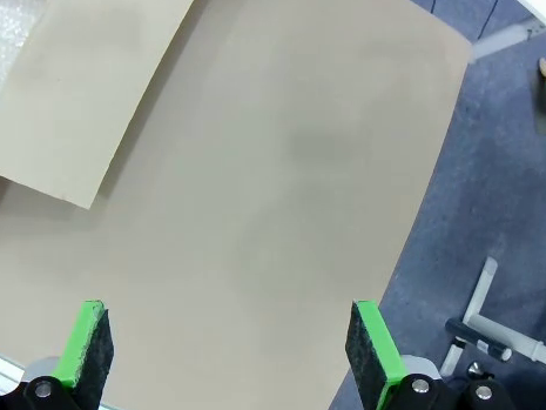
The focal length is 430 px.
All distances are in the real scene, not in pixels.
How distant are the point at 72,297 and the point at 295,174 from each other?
28.3 cm

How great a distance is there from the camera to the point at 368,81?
480 millimetres

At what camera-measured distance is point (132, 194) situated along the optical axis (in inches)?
17.02

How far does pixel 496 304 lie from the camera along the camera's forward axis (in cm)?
161.7

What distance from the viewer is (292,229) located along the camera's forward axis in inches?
18.48

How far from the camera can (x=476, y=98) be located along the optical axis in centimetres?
155.9

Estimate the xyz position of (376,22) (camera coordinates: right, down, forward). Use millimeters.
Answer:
(128, -223, 480)

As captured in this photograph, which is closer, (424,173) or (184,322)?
(184,322)

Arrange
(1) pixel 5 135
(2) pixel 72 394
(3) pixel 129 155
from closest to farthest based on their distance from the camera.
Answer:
(2) pixel 72 394
(1) pixel 5 135
(3) pixel 129 155

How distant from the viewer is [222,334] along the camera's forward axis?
1.506 ft

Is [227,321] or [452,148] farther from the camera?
[452,148]

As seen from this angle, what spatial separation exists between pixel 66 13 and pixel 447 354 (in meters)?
1.713

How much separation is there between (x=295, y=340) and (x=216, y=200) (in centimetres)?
18.5

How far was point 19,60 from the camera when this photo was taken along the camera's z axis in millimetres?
313

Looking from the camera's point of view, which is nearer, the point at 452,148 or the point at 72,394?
the point at 72,394

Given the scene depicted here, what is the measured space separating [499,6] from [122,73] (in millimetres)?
1810

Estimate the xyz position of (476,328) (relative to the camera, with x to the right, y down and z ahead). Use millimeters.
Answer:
(786, 475, 1468)

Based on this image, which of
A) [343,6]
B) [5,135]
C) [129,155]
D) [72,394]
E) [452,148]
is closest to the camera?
[72,394]

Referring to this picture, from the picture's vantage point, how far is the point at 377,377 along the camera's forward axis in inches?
4.16

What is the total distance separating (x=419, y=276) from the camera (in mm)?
1536

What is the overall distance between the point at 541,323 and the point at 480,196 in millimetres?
750

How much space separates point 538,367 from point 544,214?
76.1 cm

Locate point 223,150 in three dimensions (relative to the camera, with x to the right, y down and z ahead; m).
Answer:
(-0.053, -0.058, 0.450)
